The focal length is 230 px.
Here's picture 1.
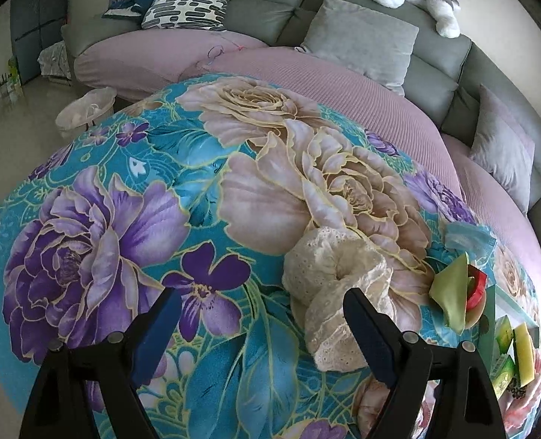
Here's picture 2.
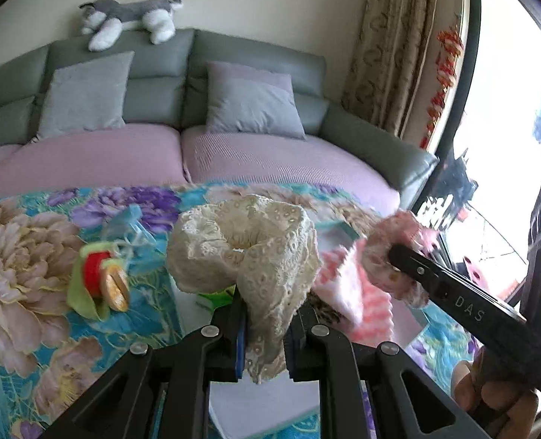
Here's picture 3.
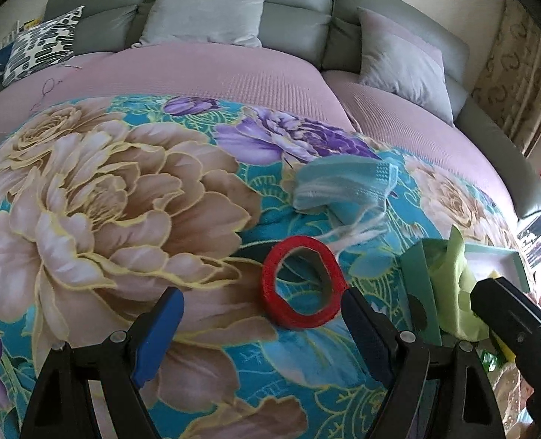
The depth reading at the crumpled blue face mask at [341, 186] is 15.9 cm.
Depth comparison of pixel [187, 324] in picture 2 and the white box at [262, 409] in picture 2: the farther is pixel [187, 324] in picture 2.
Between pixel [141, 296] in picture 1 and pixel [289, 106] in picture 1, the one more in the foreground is pixel [141, 296] in picture 1.
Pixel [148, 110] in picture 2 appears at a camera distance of 78.0 cm.
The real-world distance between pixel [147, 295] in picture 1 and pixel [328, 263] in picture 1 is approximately 13.3 cm.
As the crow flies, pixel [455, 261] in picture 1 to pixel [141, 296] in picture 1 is 29.8 cm.
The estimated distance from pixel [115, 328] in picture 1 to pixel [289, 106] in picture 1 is 36.2 cm.
